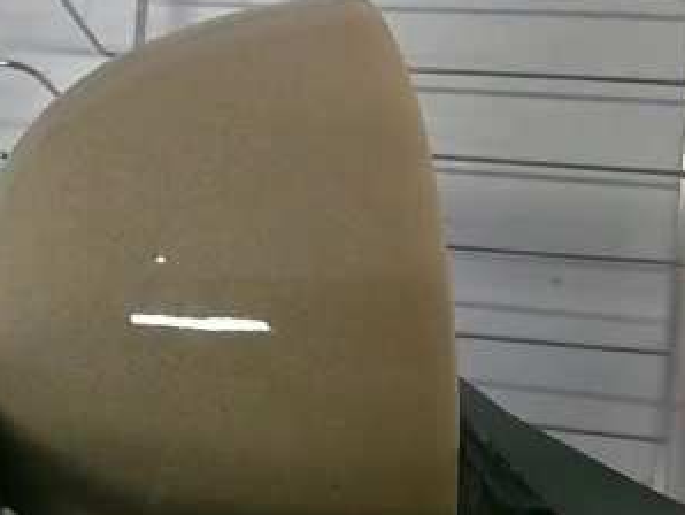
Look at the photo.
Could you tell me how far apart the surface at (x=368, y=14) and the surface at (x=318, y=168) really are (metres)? 0.026 metres
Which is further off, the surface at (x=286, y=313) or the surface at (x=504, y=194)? the surface at (x=504, y=194)
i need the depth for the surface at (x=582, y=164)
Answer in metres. 0.335 metres
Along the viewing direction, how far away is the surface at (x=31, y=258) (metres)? 0.110 metres
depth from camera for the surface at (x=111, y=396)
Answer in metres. 0.105 metres
